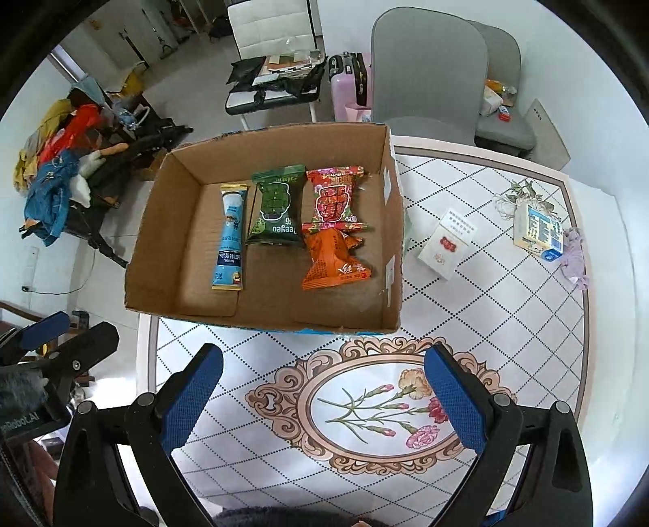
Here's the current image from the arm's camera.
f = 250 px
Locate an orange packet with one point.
<335, 260>
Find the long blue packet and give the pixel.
<230, 237>
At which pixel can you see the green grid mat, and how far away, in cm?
I don't see the green grid mat anywhere in the frame.
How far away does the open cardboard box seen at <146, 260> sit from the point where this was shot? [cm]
The camera is 29.6 cm from the open cardboard box seen at <146, 260>.
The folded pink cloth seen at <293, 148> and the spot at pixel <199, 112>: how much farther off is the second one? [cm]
This image doesn't seem to have a folded pink cloth in it.
